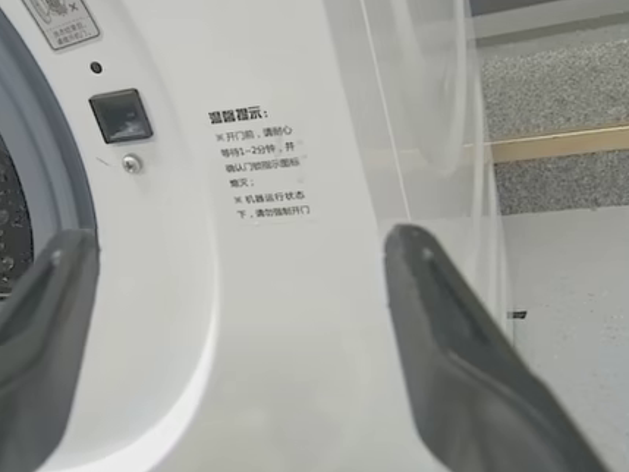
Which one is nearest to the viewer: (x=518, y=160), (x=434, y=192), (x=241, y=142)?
(x=241, y=142)

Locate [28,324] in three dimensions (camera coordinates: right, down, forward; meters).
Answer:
(-0.034, 0.011, 0.084)

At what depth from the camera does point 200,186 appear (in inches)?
11.16

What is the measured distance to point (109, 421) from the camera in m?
0.425

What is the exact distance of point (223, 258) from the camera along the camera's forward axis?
30.1cm

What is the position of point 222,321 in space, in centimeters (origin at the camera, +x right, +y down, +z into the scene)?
(-4.2, 3.8, 32.3)

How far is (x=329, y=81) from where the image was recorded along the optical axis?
0.245m

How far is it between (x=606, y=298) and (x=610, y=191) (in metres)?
0.182

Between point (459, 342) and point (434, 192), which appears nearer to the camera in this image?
point (459, 342)

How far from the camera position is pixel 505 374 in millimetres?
81

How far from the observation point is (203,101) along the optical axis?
25.8 centimetres

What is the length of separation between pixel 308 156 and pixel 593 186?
2.597 ft

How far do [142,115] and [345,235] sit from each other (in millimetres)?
96

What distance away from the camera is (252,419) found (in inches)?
14.09

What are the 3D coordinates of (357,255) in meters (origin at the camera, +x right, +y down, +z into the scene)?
(0.015, 0.007, 0.285)

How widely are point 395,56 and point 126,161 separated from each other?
0.129 metres

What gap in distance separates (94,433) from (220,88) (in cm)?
26.8

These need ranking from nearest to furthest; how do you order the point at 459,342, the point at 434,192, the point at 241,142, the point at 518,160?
the point at 459,342
the point at 241,142
the point at 434,192
the point at 518,160

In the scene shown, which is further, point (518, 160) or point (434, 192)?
point (518, 160)

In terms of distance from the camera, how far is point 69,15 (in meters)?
0.269

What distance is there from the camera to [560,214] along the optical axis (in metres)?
0.979

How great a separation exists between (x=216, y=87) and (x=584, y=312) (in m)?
0.682
